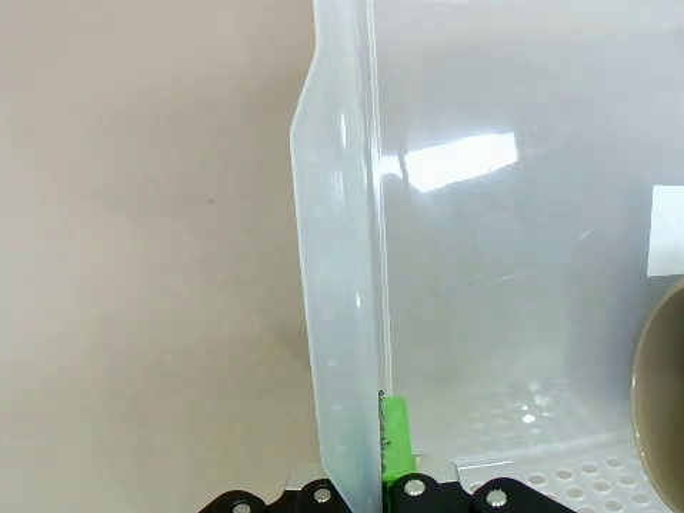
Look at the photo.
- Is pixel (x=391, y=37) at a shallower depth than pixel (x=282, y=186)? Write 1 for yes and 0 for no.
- 1
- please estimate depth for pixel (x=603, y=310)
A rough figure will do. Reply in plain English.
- About 0.18 meters from the camera.
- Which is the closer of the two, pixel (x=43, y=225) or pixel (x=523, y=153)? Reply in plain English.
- Looks like pixel (x=523, y=153).
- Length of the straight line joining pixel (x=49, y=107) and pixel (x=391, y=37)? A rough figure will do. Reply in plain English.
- Somewhere around 0.15 meters.
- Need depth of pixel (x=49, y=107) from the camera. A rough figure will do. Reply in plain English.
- I'd say 0.19 meters.
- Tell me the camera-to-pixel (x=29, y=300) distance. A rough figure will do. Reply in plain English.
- Around 0.22 meters.
